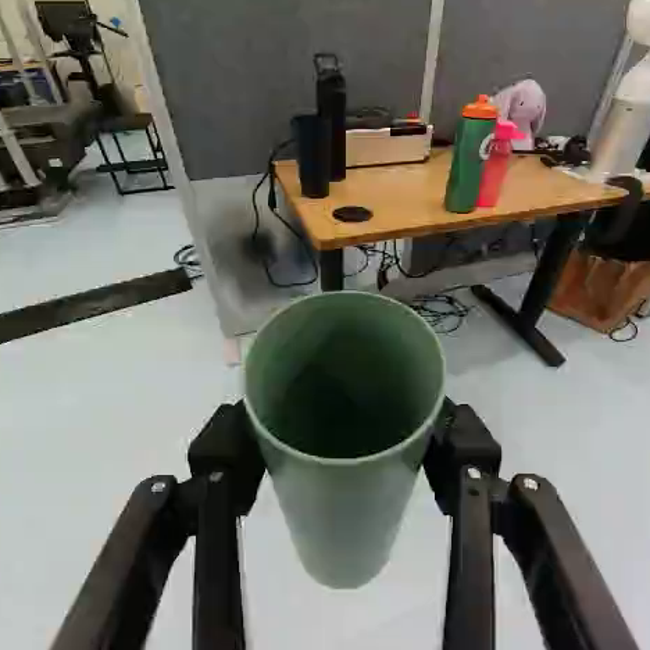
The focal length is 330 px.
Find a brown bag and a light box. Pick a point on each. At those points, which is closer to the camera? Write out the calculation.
Brown bag: pixel (600, 289), depth: about 145.0 cm
Light box: pixel (388, 146), depth: about 101.3 cm
Comparison: 101.3 < 145.0
Closer: light box
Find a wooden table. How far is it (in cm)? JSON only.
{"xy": [409, 196], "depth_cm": 84.8}
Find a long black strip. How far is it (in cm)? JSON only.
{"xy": [43, 318], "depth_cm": 157.8}
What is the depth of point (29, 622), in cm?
73.0
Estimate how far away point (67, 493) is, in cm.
95.8
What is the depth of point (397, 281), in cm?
161.8
